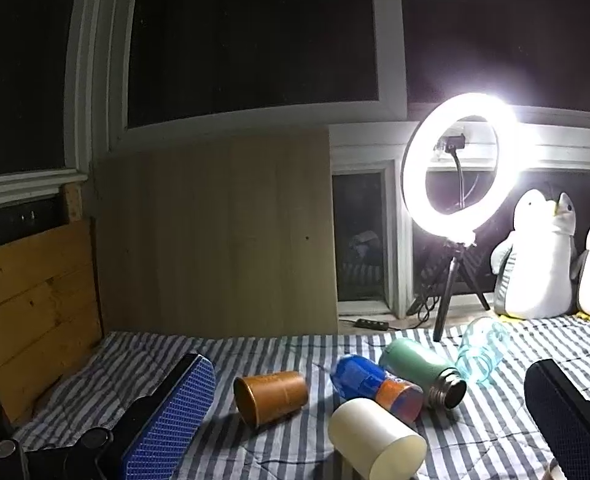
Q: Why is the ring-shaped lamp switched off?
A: It isn't off; the ring-shaped lamp is shining brightly.
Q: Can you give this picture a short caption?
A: Cups and bottles lie on a striped cloth between gripper fingers, with a glowing lamp by the windows.
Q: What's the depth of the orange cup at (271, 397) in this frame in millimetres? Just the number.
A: 472
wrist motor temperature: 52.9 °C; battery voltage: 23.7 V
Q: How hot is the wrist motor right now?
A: 52.9 °C
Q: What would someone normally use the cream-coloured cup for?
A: Holding drinks
